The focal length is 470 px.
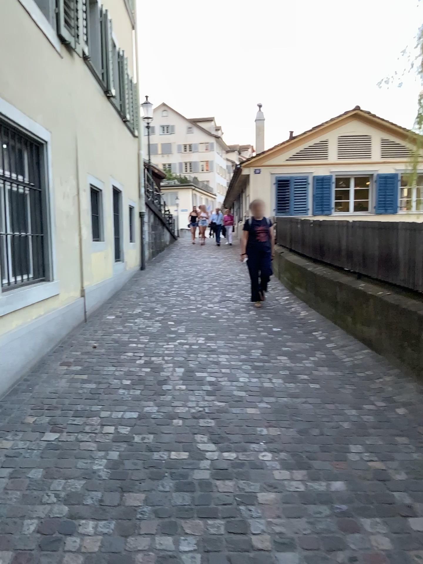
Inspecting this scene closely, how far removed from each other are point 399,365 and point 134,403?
228 centimetres

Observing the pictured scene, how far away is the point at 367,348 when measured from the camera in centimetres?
472

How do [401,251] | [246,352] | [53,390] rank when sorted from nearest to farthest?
[53,390], [401,251], [246,352]

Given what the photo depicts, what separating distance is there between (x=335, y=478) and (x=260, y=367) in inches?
69.6

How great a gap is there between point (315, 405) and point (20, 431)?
2.02 metres

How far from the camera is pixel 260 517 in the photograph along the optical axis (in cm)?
217

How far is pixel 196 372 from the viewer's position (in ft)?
13.3

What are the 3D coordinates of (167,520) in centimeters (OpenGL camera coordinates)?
(-20, -111, -213)

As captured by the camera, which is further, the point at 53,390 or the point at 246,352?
the point at 246,352

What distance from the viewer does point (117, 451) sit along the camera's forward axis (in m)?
2.69

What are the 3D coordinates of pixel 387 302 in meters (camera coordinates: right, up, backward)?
(1.62, -0.24, -4.28)

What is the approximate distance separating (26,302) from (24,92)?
1.86 m

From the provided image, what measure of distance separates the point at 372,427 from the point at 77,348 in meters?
2.80

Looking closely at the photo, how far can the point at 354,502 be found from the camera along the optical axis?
230cm

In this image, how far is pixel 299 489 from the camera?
2389mm

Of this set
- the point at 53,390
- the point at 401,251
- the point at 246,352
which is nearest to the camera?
the point at 53,390

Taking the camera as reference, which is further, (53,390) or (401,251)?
(401,251)

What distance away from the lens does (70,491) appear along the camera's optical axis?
2303 mm

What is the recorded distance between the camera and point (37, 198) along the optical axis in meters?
4.56

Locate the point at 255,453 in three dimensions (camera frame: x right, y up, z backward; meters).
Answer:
(0.26, -1.03, -2.72)

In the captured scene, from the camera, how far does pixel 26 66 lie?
4.26 metres

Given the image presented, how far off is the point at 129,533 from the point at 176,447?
0.75 meters
